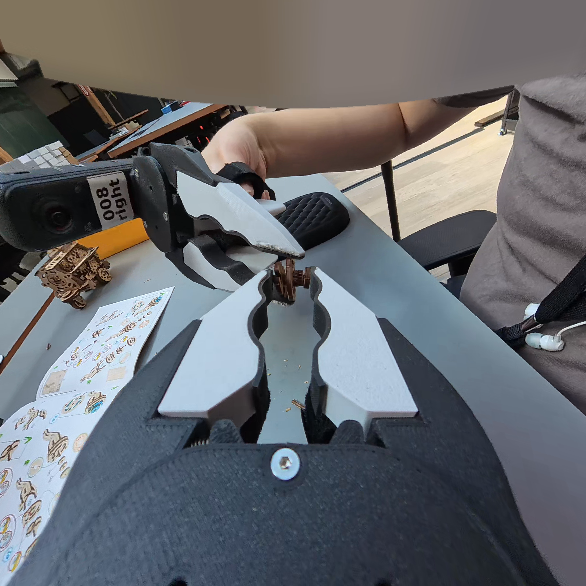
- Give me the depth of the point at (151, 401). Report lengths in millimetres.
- about 66 millimetres
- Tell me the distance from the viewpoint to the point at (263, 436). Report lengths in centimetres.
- about 18.9 centimetres
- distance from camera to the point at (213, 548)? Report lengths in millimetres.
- about 40 millimetres
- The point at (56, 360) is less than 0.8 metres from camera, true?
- yes
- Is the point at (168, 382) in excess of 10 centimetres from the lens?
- no
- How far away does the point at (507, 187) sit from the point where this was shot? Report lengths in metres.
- about 0.212 metres
